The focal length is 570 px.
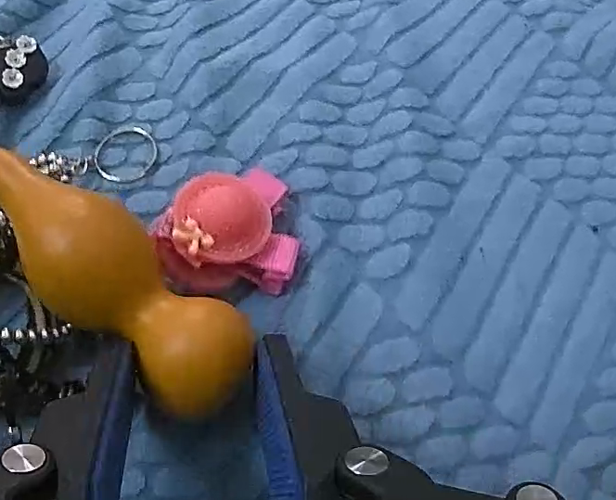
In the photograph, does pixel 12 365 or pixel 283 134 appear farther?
pixel 283 134

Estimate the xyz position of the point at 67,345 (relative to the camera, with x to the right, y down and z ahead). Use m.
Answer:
(-0.058, 0.024, 0.129)

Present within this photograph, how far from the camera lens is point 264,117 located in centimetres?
17.1

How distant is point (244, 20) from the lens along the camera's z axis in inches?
7.50

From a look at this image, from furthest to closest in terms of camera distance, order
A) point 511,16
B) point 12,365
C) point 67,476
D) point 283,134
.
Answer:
point 511,16 → point 283,134 → point 12,365 → point 67,476

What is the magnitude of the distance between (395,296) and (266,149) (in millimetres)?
58

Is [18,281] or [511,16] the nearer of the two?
[18,281]

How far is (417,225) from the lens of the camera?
0.508 ft

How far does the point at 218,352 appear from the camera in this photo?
112 mm

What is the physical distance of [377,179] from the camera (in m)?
0.162

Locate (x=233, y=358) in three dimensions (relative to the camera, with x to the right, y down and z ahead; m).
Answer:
(-0.015, 0.022, 0.114)

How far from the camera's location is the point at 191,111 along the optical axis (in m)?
0.172

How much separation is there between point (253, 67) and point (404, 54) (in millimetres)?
52

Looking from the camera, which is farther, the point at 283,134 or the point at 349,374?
the point at 283,134

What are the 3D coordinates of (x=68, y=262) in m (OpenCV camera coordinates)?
(-0.050, 0.003, 0.112)

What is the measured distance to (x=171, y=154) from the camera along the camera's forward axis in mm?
164

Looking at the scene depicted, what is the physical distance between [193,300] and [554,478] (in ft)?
0.326

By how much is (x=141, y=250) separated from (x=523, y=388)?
10.0 centimetres

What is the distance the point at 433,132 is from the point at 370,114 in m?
0.020

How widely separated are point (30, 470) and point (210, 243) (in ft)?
0.237

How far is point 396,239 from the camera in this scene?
153 mm

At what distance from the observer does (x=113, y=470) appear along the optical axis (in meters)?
0.086

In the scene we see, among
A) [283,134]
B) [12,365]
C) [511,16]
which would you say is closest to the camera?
[12,365]
